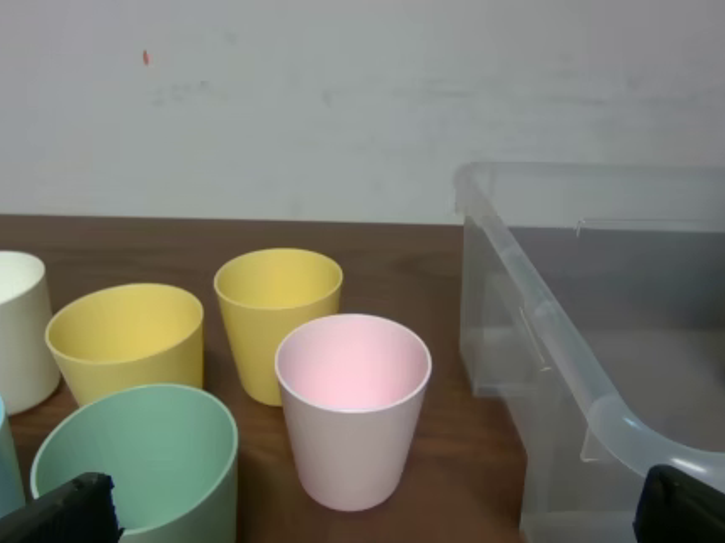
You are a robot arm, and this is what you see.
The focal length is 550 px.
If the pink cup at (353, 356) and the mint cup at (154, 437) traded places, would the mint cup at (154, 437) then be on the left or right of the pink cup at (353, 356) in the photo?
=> Right
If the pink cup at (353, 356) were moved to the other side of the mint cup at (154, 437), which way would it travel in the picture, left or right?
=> Left
